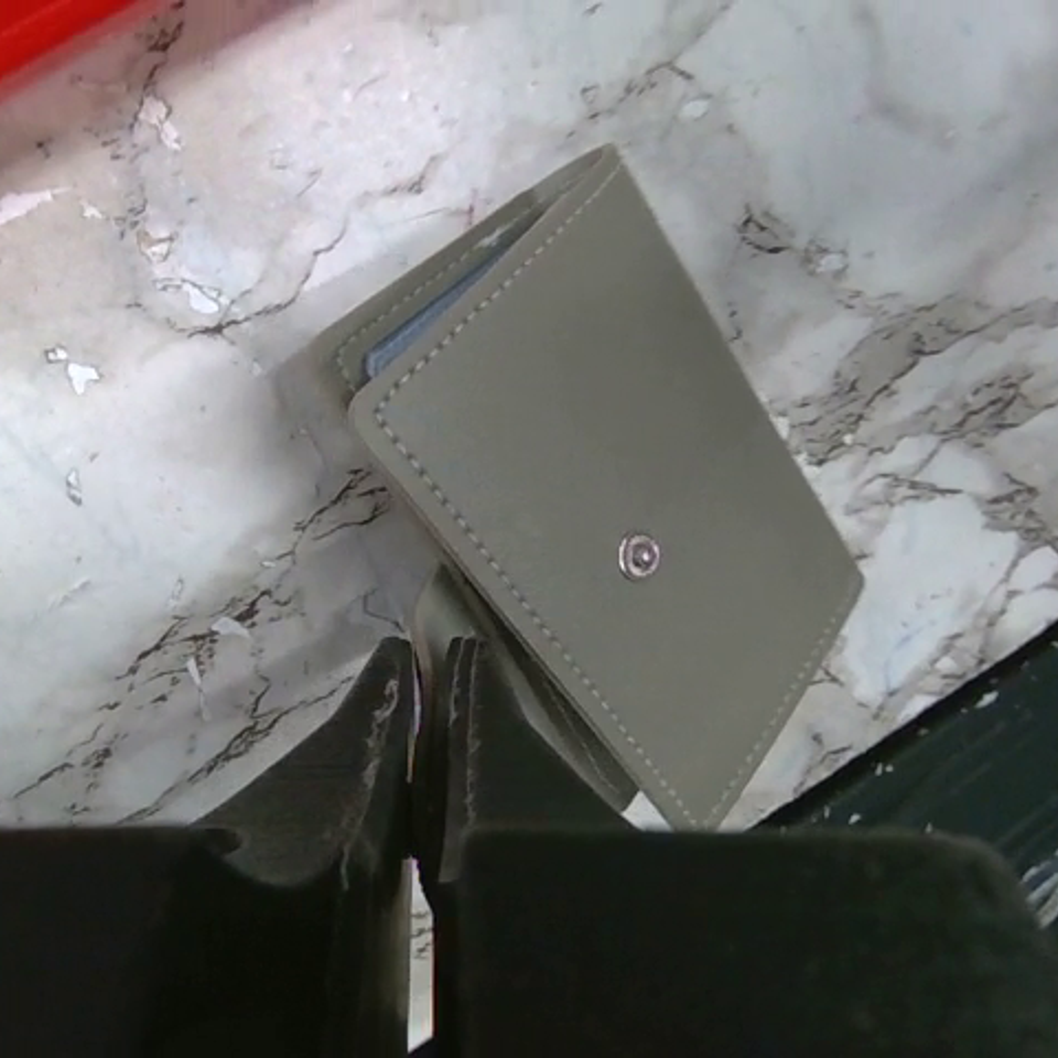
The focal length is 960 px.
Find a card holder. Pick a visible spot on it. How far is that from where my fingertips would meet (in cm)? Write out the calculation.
Where the fingertips would meet: pixel (440, 661), depth ≈ 14.9 cm
Card holder: pixel (602, 477), depth ≈ 15.7 cm
Forward = object depth - fingertip depth = 15.7 - 14.9 = 0.8 cm
Right of the fingertips ≈ 2.6 cm
Down from the fingertips ≈ -2.9 cm
Distance = √(forward² + right² + down²) = √(0.8² + 2.6² + (-2.9)²) = 4.0 cm
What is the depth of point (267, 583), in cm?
17.1
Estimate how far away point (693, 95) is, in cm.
18.7
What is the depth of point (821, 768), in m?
0.226
